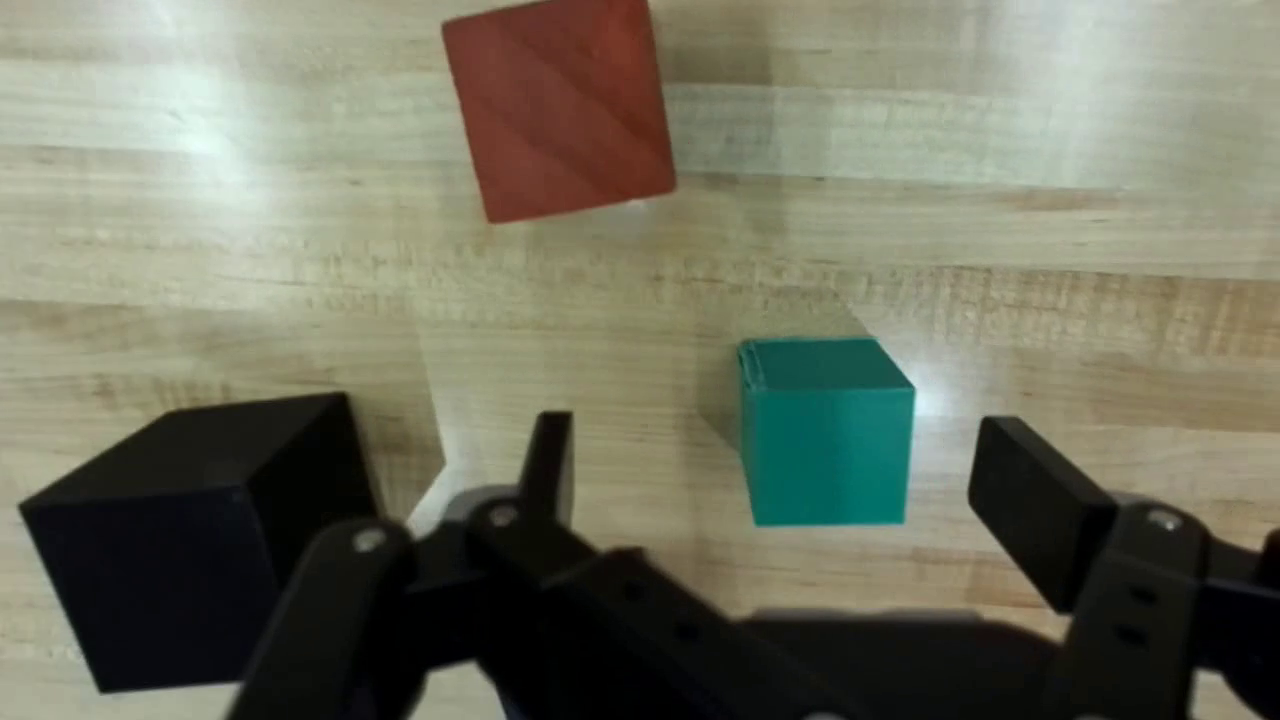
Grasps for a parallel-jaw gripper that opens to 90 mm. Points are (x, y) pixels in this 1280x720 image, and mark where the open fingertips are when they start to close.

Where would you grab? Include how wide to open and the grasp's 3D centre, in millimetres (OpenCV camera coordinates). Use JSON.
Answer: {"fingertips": [[708, 415], [918, 414]], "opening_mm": 64, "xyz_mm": [53, 16, 226]}

